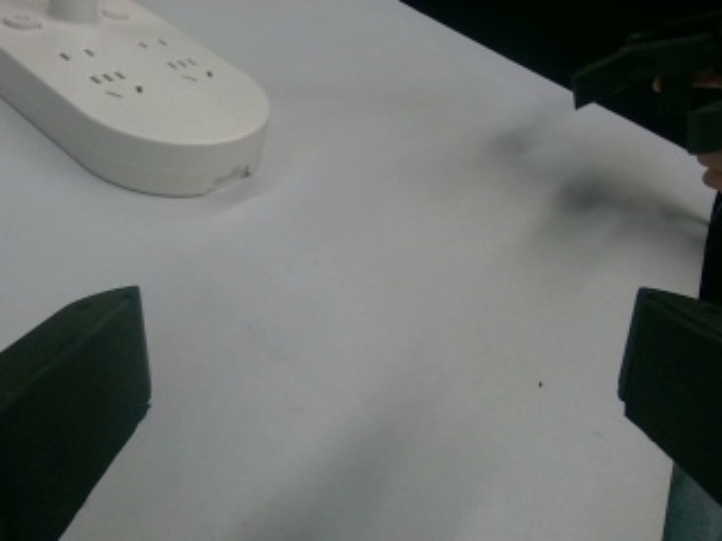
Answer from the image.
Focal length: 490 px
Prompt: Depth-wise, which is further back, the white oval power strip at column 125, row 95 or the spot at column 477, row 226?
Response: The spot at column 477, row 226.

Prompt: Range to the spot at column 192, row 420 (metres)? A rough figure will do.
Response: 0.16 metres.

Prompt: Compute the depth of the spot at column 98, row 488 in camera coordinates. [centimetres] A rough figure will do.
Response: 14 centimetres.

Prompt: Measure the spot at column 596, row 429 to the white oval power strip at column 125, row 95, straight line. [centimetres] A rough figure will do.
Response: 26 centimetres.

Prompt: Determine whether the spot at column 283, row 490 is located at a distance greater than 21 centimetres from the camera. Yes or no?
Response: No.

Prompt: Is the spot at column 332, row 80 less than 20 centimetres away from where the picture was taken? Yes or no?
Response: No.

